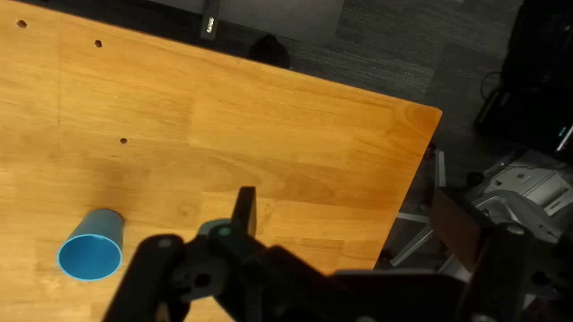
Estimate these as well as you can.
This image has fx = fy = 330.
Q: closest to cam between point x=215, y=111 and point x=410, y=235?
A: Point x=215, y=111
Q: How far from the camera would you say point x=15, y=159 is? Measure in inches.
A: 17.6 inches
Q: Has point x=424, y=186 got more than 100 inches of space between it and the camera?
A: No
Q: Along the viewing direction, how far away is point x=303, y=54? Measure in inches.
A: 49.9 inches
Q: What's the camera's distance to point x=35, y=23? Measure in inches.
A: 15.3 inches
Q: depth of point x=335, y=144
Measure in inches.
A: 21.9 inches
